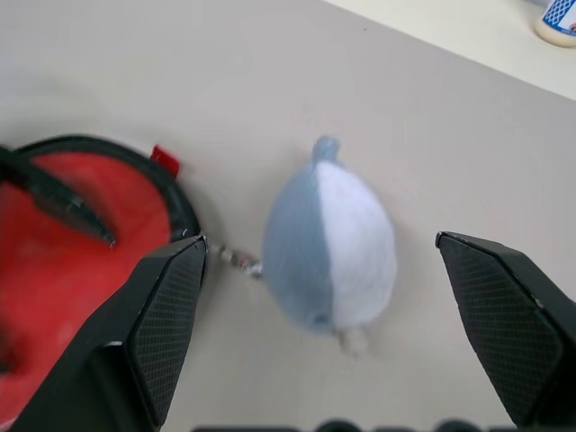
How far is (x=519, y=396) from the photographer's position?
2.70 inches

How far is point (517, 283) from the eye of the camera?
0.070m

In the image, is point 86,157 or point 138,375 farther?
point 86,157

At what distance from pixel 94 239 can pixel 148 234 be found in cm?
2.9

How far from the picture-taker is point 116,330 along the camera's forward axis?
61mm

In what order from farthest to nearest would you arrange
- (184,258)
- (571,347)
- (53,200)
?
(53,200), (184,258), (571,347)

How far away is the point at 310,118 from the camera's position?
0.298 metres

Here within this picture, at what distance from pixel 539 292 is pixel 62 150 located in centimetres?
26.0

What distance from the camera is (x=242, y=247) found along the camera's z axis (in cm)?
22.3

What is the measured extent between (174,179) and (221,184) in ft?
0.112

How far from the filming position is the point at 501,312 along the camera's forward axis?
0.244 feet

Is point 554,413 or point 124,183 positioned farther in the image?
point 124,183

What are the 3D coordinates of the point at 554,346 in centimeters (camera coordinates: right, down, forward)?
(4.7, 2.3, 6.0)

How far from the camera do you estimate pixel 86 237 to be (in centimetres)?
20.5

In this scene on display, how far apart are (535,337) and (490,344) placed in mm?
15

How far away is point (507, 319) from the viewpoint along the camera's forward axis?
72mm

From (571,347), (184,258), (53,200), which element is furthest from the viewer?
(53,200)

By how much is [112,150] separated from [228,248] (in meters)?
0.103

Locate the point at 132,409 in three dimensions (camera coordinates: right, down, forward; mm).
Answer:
(-27, 35, 63)

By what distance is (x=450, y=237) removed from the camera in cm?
10.1

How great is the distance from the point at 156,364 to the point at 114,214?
0.167m

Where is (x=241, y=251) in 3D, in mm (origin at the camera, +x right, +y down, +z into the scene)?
(-26, 22, 222)
